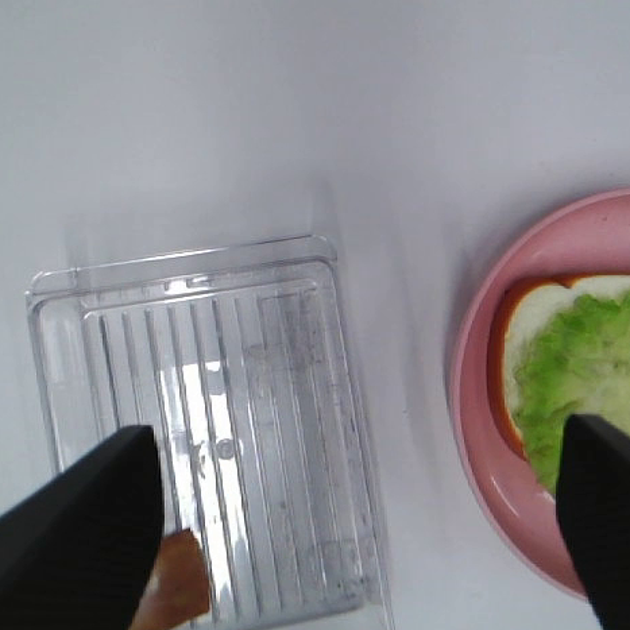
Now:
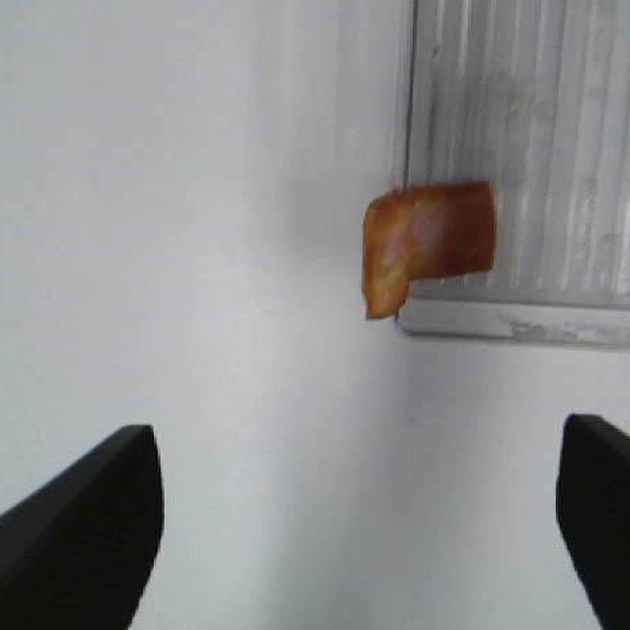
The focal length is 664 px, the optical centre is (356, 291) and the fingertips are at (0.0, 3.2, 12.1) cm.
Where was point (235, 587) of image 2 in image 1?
out of view
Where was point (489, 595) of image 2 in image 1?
out of view
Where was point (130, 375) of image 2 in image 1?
out of view
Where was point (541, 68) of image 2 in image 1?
[214, 413]
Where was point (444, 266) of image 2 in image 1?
[163, 620]
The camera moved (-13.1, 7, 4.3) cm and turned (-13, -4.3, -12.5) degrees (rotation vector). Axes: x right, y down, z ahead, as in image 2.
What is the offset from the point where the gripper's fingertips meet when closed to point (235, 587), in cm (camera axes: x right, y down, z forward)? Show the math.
Same point in image 1: out of view, so can't triangulate
Estimated depth ≈ 33.4 cm
Right of the camera ≈ -6.0 cm
Down from the camera ≈ 14.7 cm
From the fingertips = (right, down, depth) - fingertips = (-6.0, 14.7, 33.4) - (0.0, 3.2, 12.1) = (-6.0, 11.5, 21.3) cm
Between the fingers? no
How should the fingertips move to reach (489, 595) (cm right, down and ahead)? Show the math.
Same point in image 1: out of view, so can't triangulate
Estimated depth ≈ 33.9 cm
Right of the camera ≈ 6.7 cm
Down from the camera ≈ 15.4 cm
From the fingertips = (right, down, depth) - fingertips = (6.7, 15.4, 33.9) - (0.0, 3.2, 12.1) = (6.7, 12.2, 21.8) cm
Between the fingers? no
